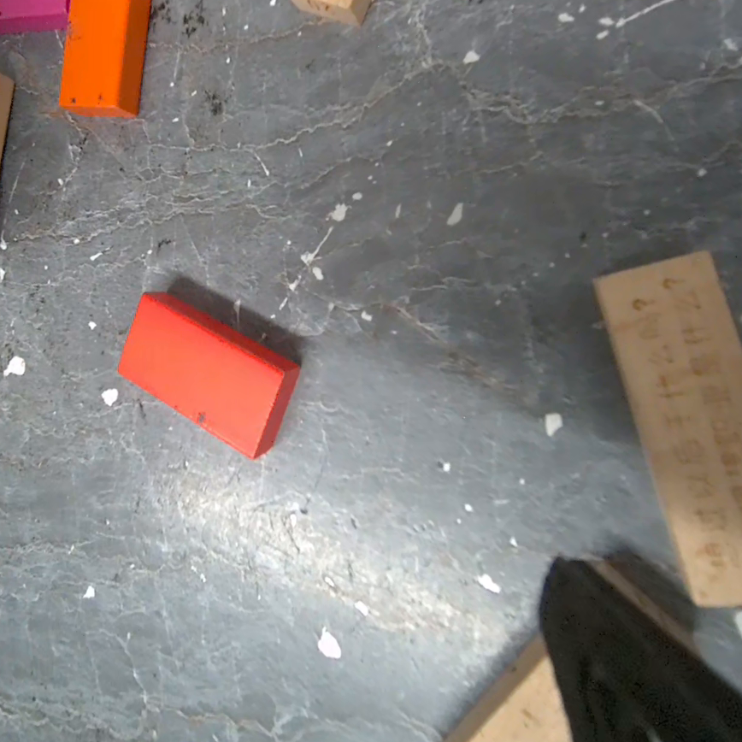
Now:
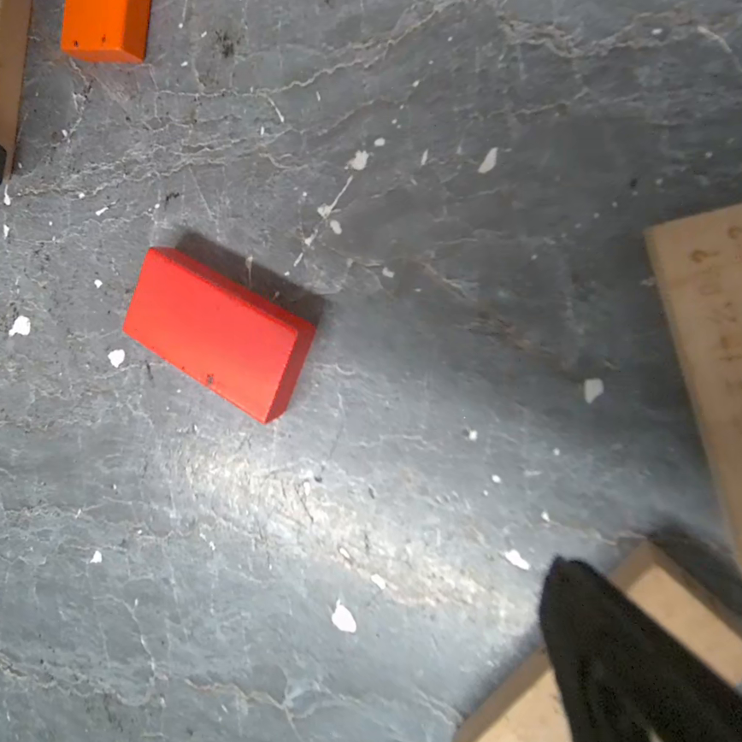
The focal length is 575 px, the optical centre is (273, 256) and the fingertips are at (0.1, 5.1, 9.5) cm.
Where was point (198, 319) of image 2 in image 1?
[189, 360]
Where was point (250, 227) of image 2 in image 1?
[238, 273]
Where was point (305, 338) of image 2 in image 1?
[290, 377]
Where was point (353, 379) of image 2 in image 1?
[335, 416]
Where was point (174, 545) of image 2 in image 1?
[166, 579]
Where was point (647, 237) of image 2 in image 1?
[595, 286]
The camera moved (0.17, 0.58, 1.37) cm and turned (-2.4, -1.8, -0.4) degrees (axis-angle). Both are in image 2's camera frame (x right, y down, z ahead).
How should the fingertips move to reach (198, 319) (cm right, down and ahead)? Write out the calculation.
Match in image 1: (189, 360)
Lens distortion: small, but non-square pixels can throw off triangulation
Depth by eye ≈ 18.3 cm
Right of the camera = (x − centre x) × depth ÷ focal length = (198 − 273) × 18.3 ÷ 575 = -2.4 cm
Down from the camera = (y − centre y) × depth ÷ focal length = (319 − 256) × 18.3 ÷ 575 = 2.0 cm
Offset = (right, down, depth) − fingertips = (-2.4, 2.0, 18.3) − (0.1, 5.1, 9.5) = (-2.5, -3.1, 8.8) cm
Between the fingers? no
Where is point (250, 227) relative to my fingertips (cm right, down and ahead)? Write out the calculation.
Match in image 1: (238, 273)
Lens distortion: small, but non-square pixels can throw off triangulation
Depth by eye ≈ 19.3 cm
Right of the camera = (x − centre x) × depth ÷ focal length = (250 − 273) × 19.3 ÷ 575 = -0.8 cm
Down from the camera = (y − centre y) × depth ÷ focal length = (227 − 256) × 19.3 ÷ 575 = -1.0 cm
Offset = (right, down, depth) − fingertips = (-0.8, -1.0, 19.3) − (0.1, 5.1, 9.5) = (-0.9, -6.1, 9.8) cm
Between the fingers? no
